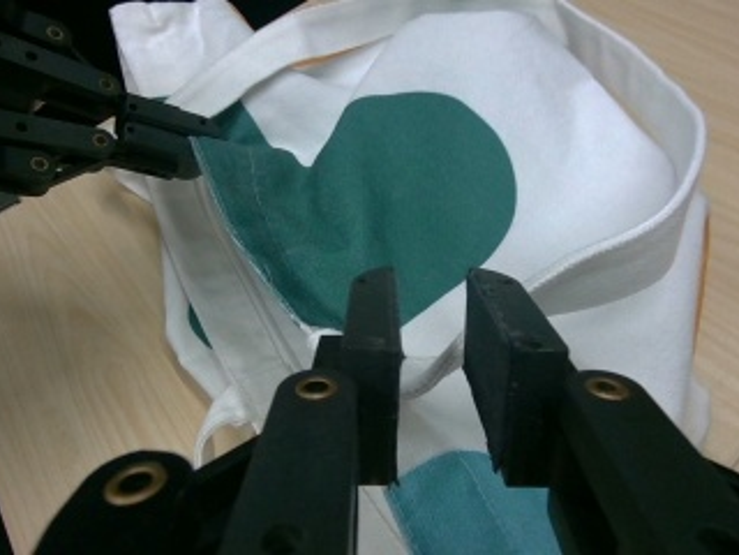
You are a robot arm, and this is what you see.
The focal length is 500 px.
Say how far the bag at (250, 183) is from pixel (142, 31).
16.5 centimetres
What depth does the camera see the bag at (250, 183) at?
20.2 centimetres
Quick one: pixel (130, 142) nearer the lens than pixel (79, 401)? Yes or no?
yes
